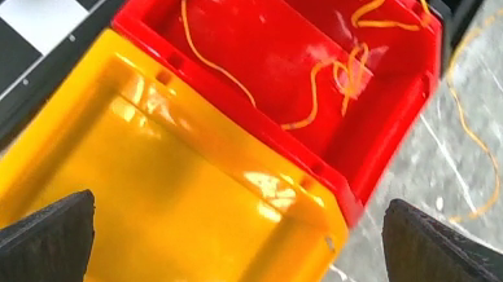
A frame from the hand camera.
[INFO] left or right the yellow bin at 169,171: left
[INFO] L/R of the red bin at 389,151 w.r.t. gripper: right
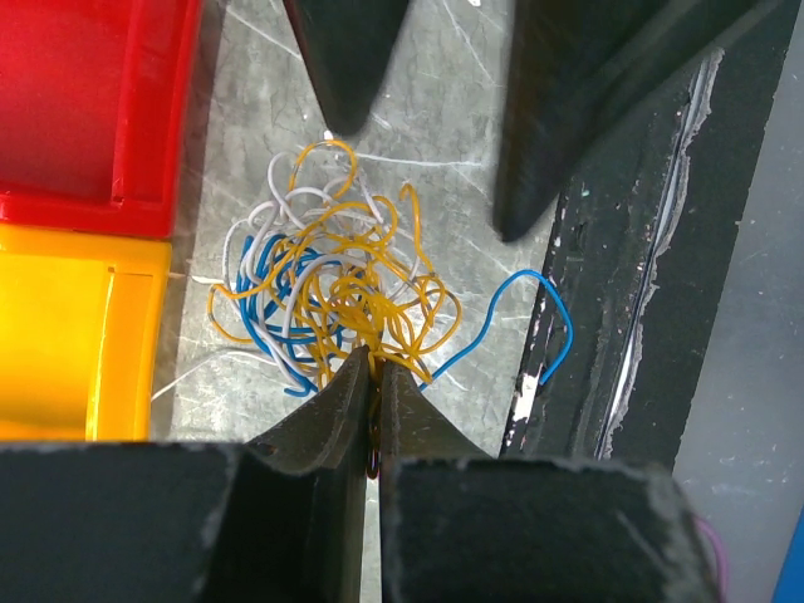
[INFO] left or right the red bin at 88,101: left
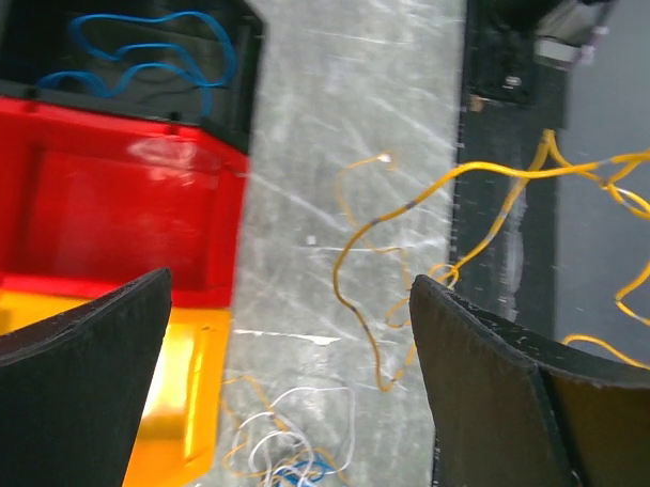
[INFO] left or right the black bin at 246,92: left
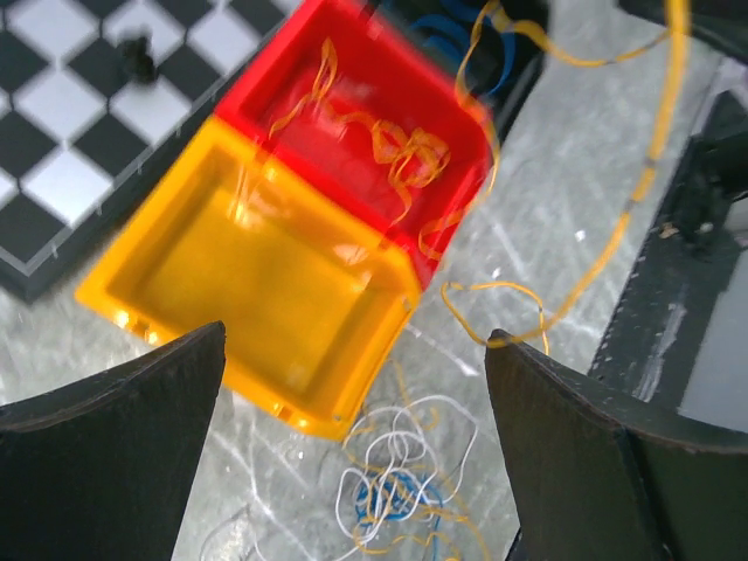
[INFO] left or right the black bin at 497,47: right
